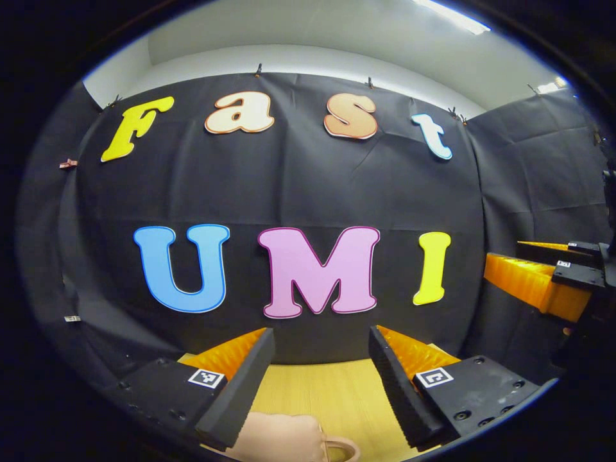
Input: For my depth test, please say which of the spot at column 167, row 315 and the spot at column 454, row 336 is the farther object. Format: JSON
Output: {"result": "spot at column 454, row 336"}
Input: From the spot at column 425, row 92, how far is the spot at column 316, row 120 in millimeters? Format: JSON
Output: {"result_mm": 904}
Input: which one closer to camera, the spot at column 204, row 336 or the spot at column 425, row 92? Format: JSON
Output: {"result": "spot at column 204, row 336"}
